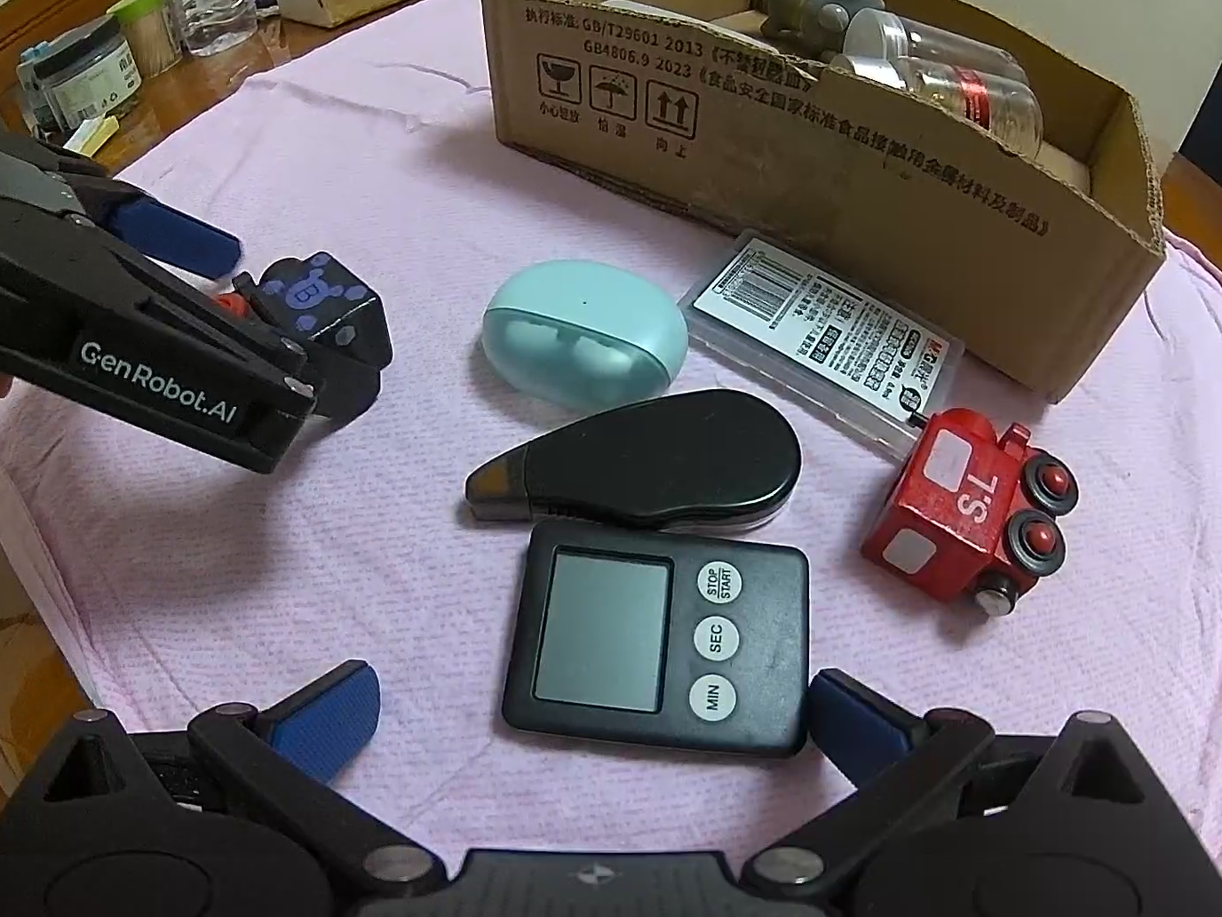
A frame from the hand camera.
- Give me the width of the black timer, please. No need to be exact.
- 7 centimeters.
- Give me the width of the mint earbud case at x=585, y=341, please. No need to be exact.
- 6 centimeters.
- what length is the black teardrop-shaped case at x=653, y=464
No need to be exact.
- 8 centimeters.
- Tell me how far it is between the red toy train at x=963, y=514 and the black teardrop-shaped case at x=653, y=464. No need to be exact.
- 8 centimeters.
